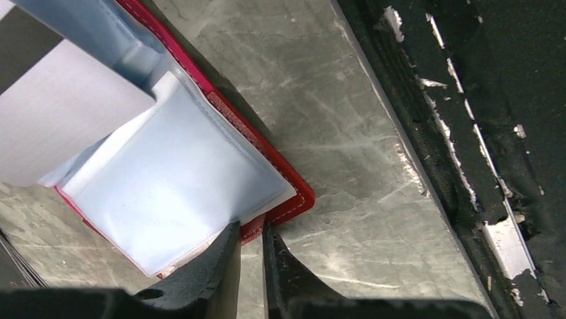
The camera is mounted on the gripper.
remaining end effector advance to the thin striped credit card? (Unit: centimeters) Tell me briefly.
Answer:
Close to 1.1 cm.
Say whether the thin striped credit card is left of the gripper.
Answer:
yes
